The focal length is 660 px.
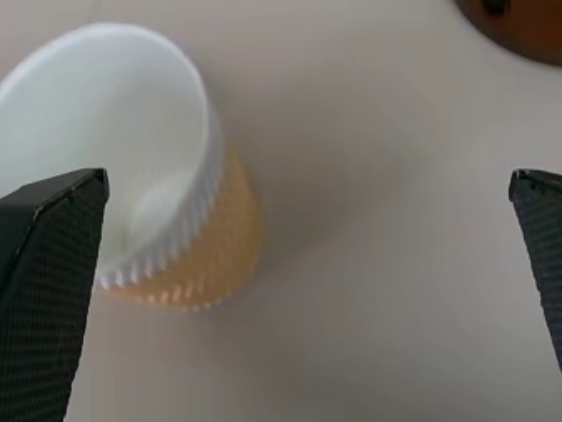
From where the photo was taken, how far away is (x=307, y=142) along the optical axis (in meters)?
0.25

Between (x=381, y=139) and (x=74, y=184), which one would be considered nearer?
(x=74, y=184)

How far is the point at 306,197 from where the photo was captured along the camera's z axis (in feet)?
0.81

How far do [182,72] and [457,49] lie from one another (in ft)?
0.39

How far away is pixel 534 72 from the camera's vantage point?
23.7 cm

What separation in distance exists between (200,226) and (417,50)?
0.12 meters

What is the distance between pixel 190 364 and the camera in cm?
23.3

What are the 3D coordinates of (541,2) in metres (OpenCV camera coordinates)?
(0.093, -0.074, 0.233)

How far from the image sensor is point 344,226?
23.9 cm

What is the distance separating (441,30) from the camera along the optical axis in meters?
0.25

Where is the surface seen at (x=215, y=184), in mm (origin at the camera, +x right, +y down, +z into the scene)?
(-18, -7, 177)

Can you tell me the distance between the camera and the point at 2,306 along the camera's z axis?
2.55 inches

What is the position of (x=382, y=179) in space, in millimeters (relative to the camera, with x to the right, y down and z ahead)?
(36, -12, 240)

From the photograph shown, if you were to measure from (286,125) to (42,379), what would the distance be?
0.622 ft

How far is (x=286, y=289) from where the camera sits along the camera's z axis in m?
0.24

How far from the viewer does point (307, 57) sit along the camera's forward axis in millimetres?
260

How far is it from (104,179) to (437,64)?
0.18 metres

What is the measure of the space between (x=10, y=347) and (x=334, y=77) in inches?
8.08

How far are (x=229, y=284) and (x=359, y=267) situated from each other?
4.5 centimetres
